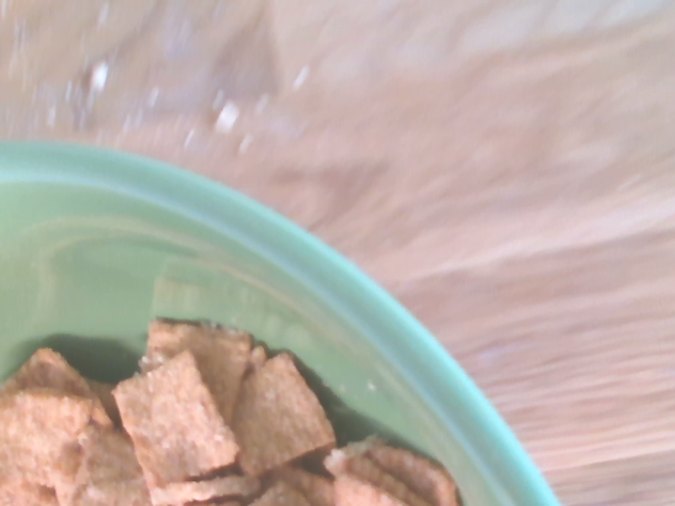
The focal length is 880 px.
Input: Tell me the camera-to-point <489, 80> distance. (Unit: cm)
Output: Close to 20.9 centimeters.
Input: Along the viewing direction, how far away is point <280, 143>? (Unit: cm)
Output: Roughly 21.1 centimeters from the viewpoint.
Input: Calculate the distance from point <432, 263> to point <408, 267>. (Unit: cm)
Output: It's about 0.6 centimeters.
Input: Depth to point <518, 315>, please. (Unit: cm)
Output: About 20.7 centimeters from the camera.
